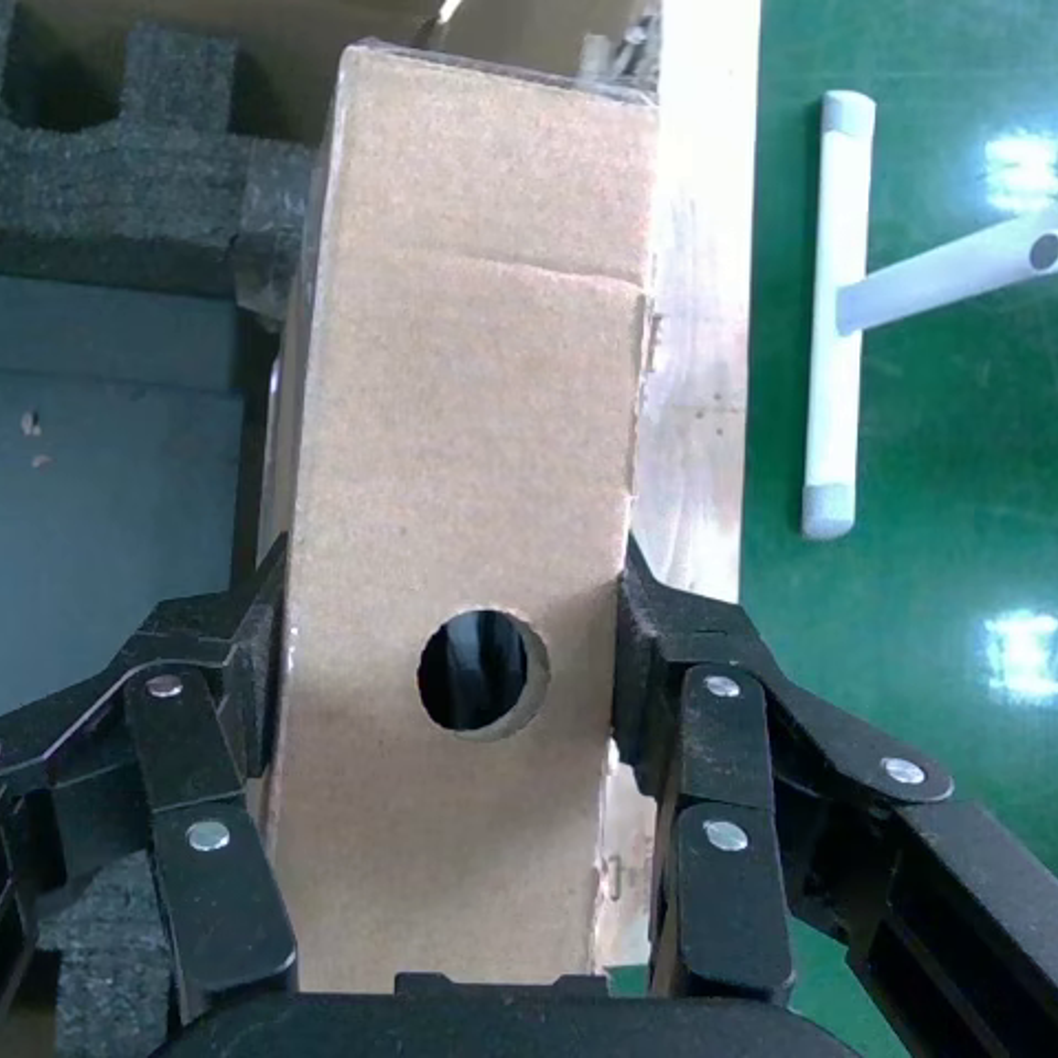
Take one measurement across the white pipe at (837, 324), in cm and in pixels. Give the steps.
Actual span ~ 56.5 cm
Edges: (827, 539), (849, 90)
Span in the image = sqrt((849 - 827)**2 + (539 - 90)**2) = 450 px
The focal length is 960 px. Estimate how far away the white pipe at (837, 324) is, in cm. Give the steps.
Distance from the camera = focal length * actual span / span in the image = 960 * 56.5 / 450 = 120.5 cm
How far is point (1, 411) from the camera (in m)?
0.405
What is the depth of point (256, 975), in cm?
7.5
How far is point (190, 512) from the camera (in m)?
0.427
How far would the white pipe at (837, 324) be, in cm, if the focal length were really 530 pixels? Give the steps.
Distance from the camera = focal length * actual span / span in the image = 530 * 56.5 / 450 = 66.5 cm
